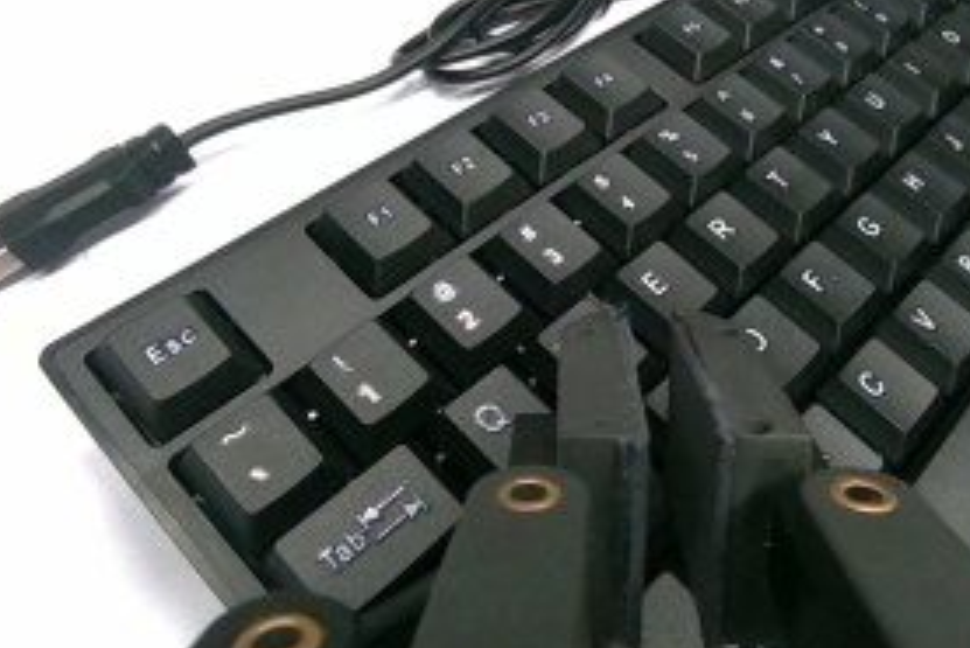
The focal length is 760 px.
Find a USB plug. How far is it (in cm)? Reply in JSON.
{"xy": [43, 222], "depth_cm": 13.3}
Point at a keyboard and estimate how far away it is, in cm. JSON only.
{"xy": [905, 152], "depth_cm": 16.6}
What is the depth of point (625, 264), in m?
0.138
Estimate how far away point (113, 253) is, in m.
0.142
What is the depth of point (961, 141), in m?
0.165
